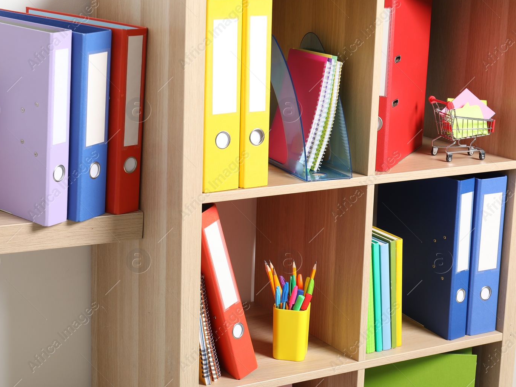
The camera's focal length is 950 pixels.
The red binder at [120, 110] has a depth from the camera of 1.6m.
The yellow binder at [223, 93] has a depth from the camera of 1.5m.
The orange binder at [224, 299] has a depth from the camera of 1.7m.
